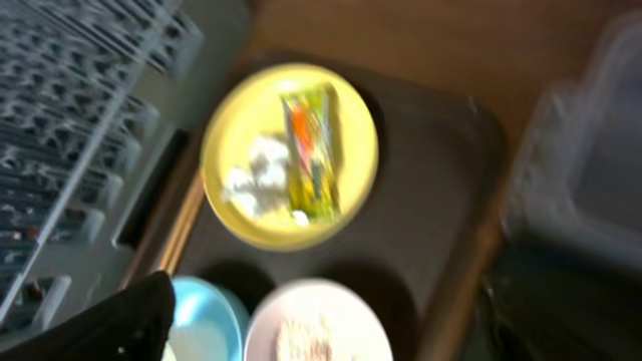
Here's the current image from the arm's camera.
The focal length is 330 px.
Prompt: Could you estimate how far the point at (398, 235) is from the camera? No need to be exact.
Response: 29 cm.

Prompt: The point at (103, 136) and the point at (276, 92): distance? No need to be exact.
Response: 17 cm.

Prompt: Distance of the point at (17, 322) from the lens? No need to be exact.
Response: 30 cm.

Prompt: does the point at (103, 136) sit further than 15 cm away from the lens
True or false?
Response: True.

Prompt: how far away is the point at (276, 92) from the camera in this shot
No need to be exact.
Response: 35 cm.

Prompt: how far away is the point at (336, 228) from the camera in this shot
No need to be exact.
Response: 31 cm.

